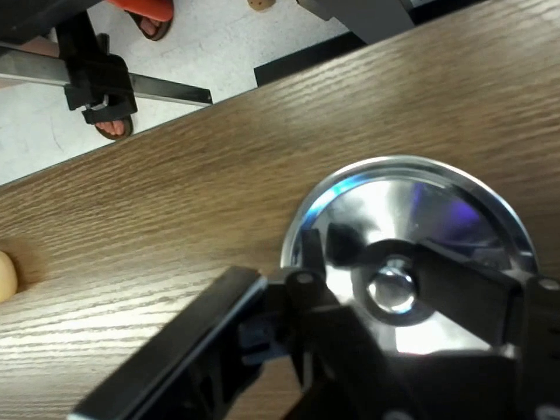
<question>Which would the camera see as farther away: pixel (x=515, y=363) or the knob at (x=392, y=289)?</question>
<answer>knob at (x=392, y=289)</answer>
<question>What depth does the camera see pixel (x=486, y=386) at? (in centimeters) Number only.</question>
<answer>8.1</answer>
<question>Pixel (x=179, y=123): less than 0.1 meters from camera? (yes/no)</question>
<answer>no</answer>
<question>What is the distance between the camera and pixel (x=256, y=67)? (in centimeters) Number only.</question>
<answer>95.1</answer>
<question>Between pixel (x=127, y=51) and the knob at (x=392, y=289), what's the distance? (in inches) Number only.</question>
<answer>46.7</answer>
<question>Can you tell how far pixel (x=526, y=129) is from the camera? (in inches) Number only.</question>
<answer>5.7</answer>
